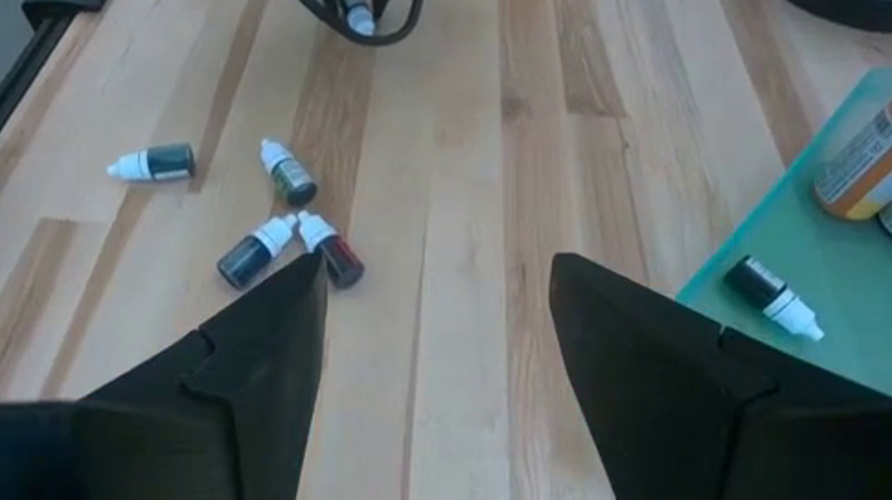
A card covers exactly one half of the image, left or right. Which half must it be if the white cap at x=276, y=232 is hidden?
Left.
Suppose a toy car drives from the white cap at x=276, y=232 straight to the photo's left side. Does it have to cross the middle of the photo?
No.
